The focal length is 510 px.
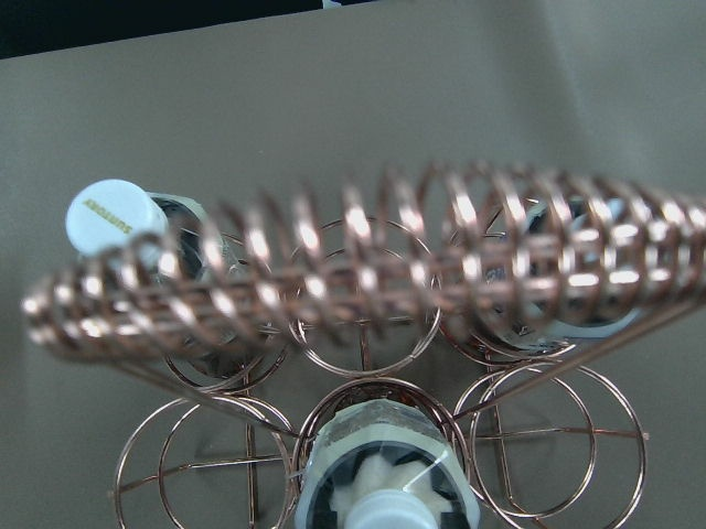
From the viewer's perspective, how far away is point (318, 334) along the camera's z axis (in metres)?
0.381

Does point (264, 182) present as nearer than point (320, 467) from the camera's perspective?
No

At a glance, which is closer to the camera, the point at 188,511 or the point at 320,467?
the point at 320,467

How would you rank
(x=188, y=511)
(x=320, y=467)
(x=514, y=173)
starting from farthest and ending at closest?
(x=514, y=173)
(x=188, y=511)
(x=320, y=467)

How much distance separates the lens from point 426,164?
41.5 centimetres

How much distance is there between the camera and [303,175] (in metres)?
0.413

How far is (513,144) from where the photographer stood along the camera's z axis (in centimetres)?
41.9

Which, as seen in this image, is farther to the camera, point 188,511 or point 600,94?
point 600,94

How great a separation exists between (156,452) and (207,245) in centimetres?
21.6

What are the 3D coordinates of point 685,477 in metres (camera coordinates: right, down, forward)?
(0.231, 0.146, 0.354)

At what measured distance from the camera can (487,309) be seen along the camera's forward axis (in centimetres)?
21.4

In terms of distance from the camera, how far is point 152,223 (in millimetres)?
182

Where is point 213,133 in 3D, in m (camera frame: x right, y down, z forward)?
(-0.115, -0.110, 0.422)

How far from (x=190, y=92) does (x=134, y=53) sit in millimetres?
64

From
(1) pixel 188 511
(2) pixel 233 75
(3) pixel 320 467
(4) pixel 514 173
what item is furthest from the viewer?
(2) pixel 233 75

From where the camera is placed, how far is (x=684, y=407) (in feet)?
1.201

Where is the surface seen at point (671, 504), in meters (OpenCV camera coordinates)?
(0.218, 0.163, 0.350)

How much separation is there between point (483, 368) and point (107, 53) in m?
0.407

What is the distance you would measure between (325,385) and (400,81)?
258 mm

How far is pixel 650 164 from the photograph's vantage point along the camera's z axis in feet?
1.359

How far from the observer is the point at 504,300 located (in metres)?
0.196

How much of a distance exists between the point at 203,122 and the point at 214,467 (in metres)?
0.270

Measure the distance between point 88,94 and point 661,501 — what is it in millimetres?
539
